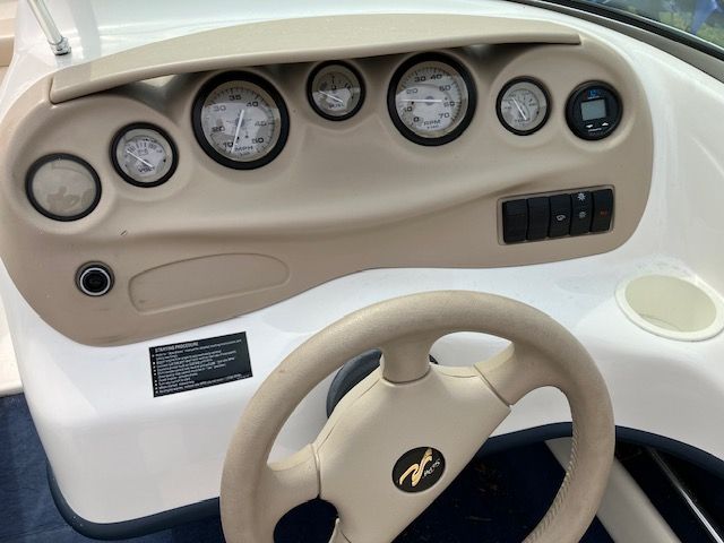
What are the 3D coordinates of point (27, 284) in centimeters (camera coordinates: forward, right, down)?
(96, -45, 2)

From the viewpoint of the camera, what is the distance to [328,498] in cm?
76

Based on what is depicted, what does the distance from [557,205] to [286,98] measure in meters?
0.45

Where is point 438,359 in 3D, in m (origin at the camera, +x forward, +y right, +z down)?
(1.05, 0.11, 0.13)

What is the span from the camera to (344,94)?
1.02 m

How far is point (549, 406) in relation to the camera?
3.55ft

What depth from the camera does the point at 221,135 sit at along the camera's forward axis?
0.98 meters

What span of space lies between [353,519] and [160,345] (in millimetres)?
395

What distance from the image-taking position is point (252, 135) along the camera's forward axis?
3.27ft

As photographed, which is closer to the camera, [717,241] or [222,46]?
[222,46]

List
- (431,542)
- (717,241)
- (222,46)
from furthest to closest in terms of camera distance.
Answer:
1. (431,542)
2. (717,241)
3. (222,46)

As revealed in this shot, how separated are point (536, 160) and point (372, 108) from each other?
27cm

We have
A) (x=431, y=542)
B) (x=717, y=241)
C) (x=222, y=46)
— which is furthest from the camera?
(x=431, y=542)

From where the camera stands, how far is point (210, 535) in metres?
1.50

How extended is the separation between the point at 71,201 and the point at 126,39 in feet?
1.36

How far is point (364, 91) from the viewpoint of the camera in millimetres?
1021

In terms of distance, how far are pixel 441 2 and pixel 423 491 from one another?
0.93 meters

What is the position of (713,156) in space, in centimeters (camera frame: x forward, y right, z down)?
(112, 54, -18)

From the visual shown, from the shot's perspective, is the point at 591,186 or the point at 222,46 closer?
the point at 222,46

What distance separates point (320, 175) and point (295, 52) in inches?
7.7

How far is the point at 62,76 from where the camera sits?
938 millimetres

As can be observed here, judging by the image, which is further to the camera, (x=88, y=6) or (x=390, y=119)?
(x=88, y=6)

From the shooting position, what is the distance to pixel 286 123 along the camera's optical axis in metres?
1.01
